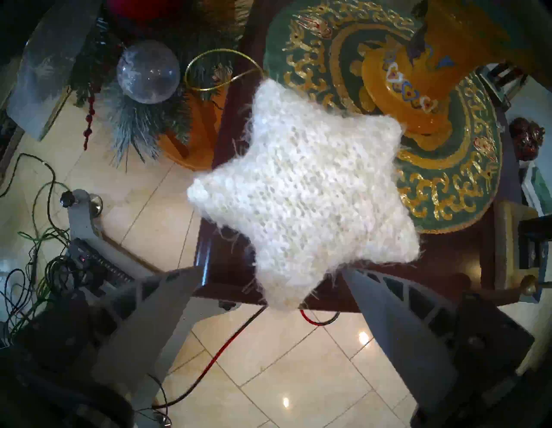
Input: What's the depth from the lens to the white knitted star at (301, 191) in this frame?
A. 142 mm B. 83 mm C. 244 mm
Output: B.
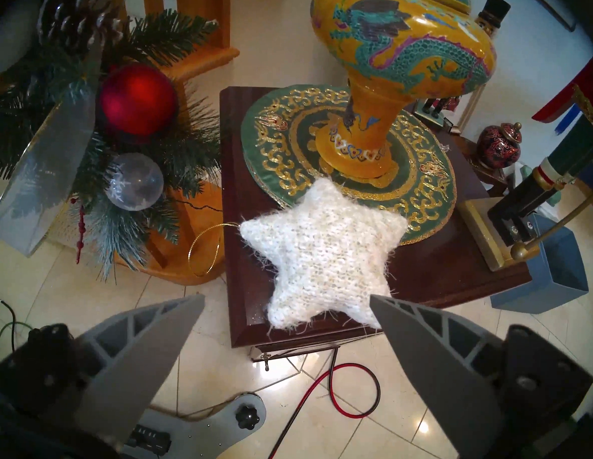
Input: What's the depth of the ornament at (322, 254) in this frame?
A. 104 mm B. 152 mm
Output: B.
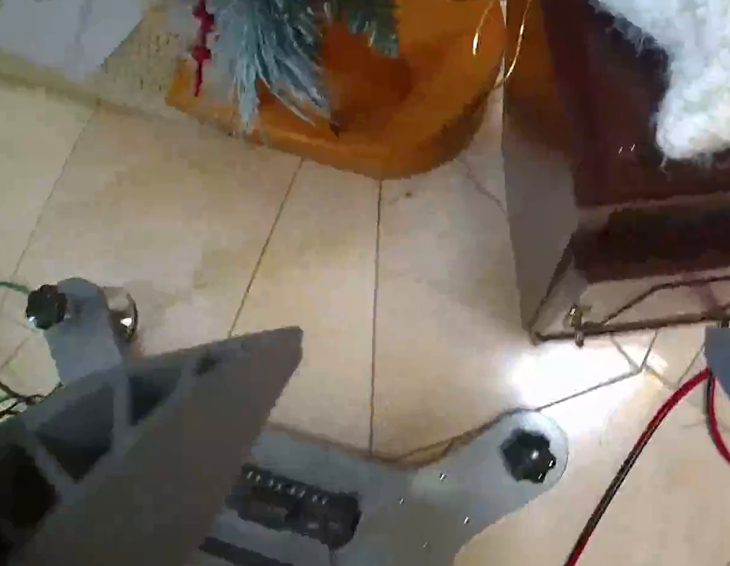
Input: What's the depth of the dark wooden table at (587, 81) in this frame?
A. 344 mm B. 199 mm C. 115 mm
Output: B.
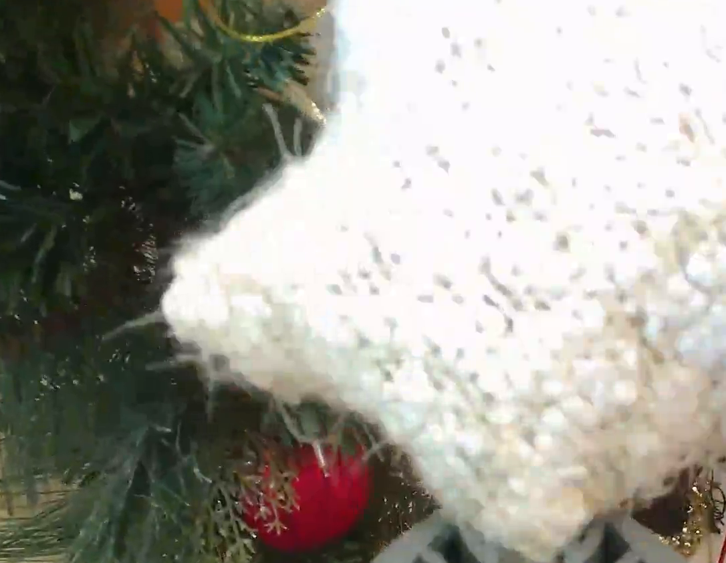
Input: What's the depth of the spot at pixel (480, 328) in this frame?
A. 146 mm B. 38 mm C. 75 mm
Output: C.
